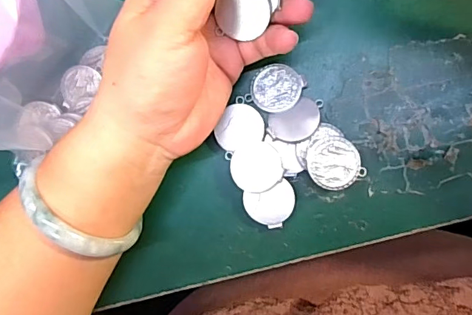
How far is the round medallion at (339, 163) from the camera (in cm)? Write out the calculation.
Edge pixels: (306, 168), (365, 169)
Actual size ≈ 3.3 cm
Size in the image = √((365 - 306)² + (169 - 168)²) = 59 px
Focal length ≈ 450 px
Depth = focal length × actual size / size in the image = 450 × 3.3 / 59 = 25.2 cm
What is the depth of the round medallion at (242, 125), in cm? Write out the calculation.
Edge pixels: (214, 129), (265, 129)
Actual size ≈ 3.0 cm
Size in the image = 265 - 214 = 51 px
Depth = focal length × actual size / size in the image = 450 × 3.0 / 51 = 26.5 cm
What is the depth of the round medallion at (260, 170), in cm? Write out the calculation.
Edge pixels: (229, 167), (283, 167)
Actual size ≈ 3.1 cm
Size in the image = 283 - 229 = 54 px
Depth = focal length × actual size / size in the image = 450 × 3.1 / 54 = 25.8 cm
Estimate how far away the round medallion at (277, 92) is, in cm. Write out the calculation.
Edge pixels: (250, 85), (305, 85)
Actual size ≈ 3.2 cm
Size in the image = 305 - 250 = 55 px
Depth = focal length × actual size / size in the image = 450 × 3.2 / 55 = 26.2 cm
